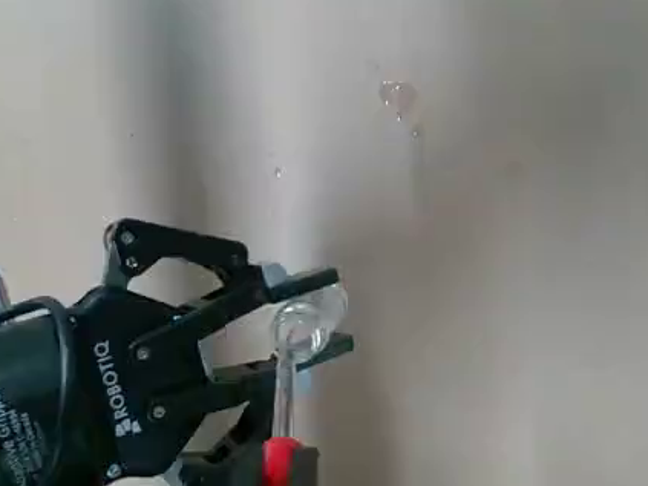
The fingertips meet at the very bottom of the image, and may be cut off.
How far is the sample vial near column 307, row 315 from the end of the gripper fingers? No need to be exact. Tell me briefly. 4 inches in a straight line.
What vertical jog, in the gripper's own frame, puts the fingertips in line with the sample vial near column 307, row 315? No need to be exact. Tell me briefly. Go 1 inch up.
